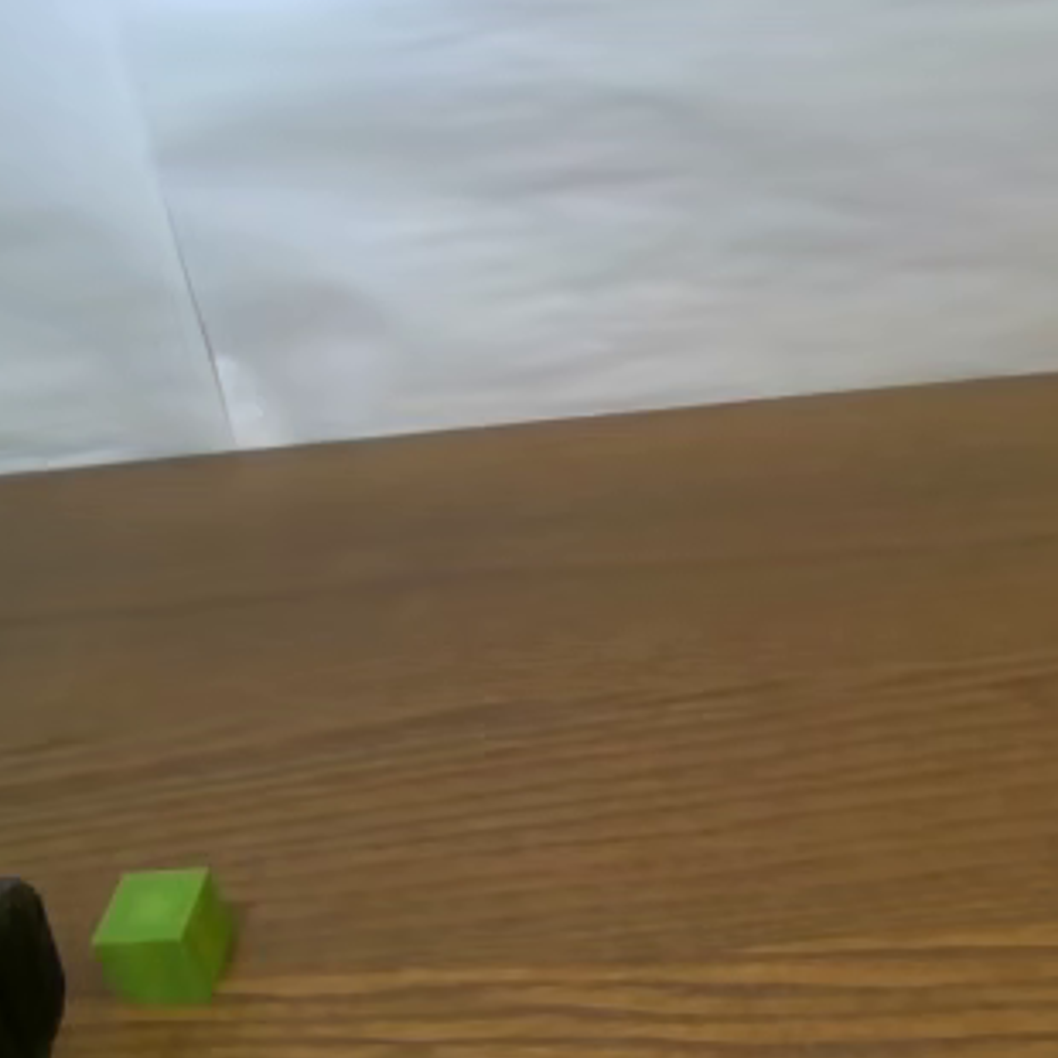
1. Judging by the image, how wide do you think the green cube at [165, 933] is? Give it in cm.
3.9 cm
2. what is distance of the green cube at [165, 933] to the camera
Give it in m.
0.314 m
